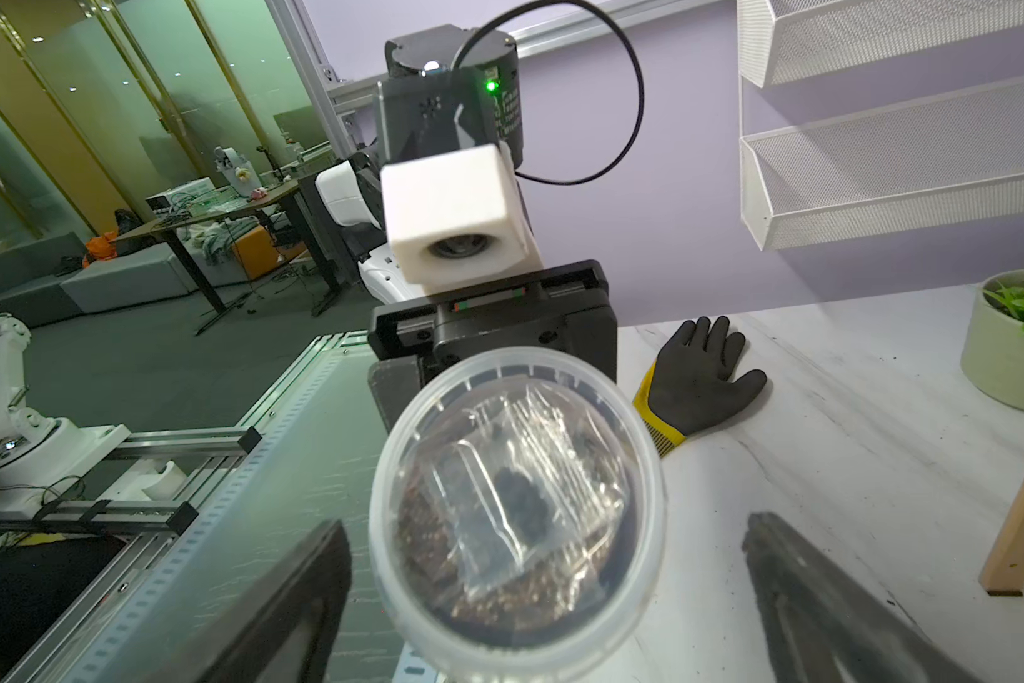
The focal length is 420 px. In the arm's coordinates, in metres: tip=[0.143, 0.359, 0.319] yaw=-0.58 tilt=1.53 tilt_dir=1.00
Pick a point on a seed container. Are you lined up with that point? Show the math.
Seed container: pixel (516, 517)
Going straight down, the gripper lands at: (546, 539)
Offset right in the image ≈ -0.006 m
Offset up in the image ≈ 0.003 m
Image right, in the arm's axes = (cos(yaw), sin(yaw)) = (cos(-0.58), sin(-0.58)) = (0.836, -0.548)
Image up, in the arm's axes = (-sin(yaw), cos(yaw)) = (0.548, 0.836)
Move = offset right · image right + offset up · image up = -0.006 · (0.836, -0.548) + 0.003 · (0.548, 0.836) = (-0.003, 0.006) m
Target = tip + move = (0.143, 0.359) + (-0.003, 0.006) = (0.140, 0.365) m
Distance to move = √((-0.003)² + 0.006²) = 0.007 m
Lined up (within 0.02 m)? 0.007 < 0.02, so yes
